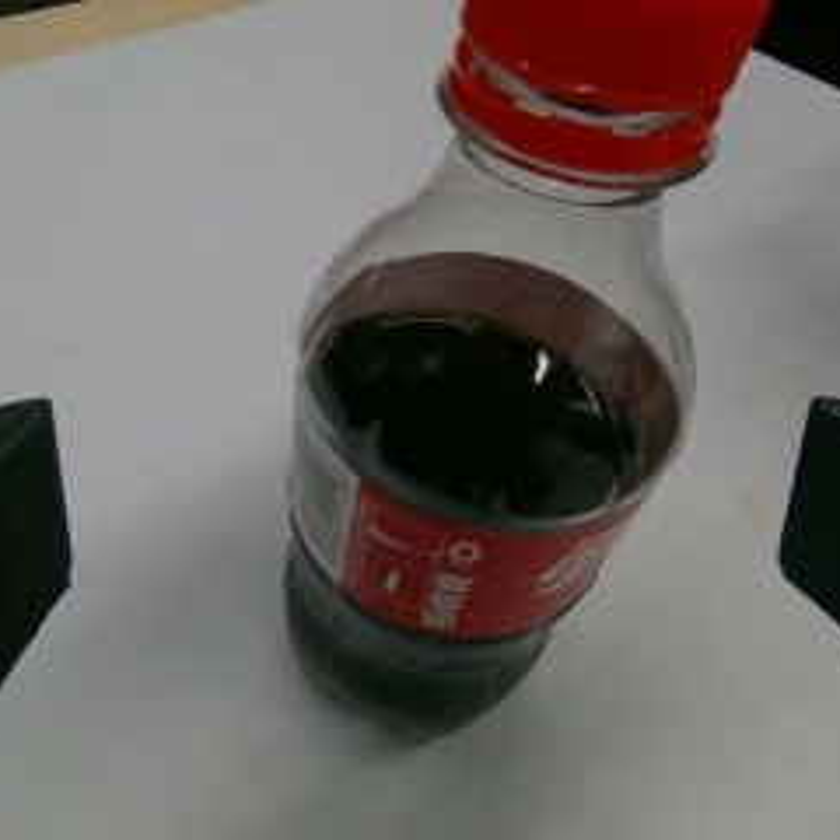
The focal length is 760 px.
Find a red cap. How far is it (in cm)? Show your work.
Location: (607, 61)
Opposite edges: (449, 87), (729, 87)
Size in pixels = 729 - 449 = 280 px
Actual size: about 3.3 cm
Depth = focal length * actual size / size in pixels = 760 * 3.3 / 280 = 9.0 cm
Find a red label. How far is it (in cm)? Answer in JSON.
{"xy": [463, 582], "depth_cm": 11.8}
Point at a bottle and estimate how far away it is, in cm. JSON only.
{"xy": [495, 362], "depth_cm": 10.6}
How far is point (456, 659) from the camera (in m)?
0.139
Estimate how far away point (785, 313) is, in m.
0.303
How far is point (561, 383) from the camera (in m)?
0.107
